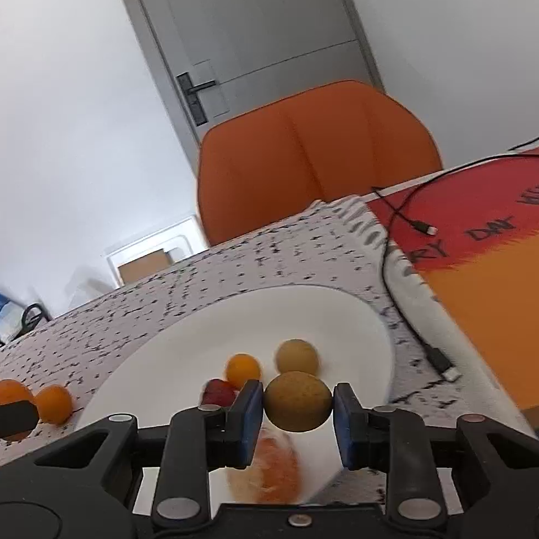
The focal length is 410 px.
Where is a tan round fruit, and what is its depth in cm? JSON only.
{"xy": [297, 356], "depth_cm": 24.2}
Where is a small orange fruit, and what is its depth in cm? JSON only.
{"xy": [242, 368], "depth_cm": 24.9}
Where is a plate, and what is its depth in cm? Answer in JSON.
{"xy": [190, 353], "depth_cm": 29.1}
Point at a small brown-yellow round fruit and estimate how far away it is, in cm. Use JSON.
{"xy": [298, 401], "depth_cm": 12.6}
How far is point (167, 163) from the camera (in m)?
1.614
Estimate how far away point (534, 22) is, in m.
0.578
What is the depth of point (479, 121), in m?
0.989
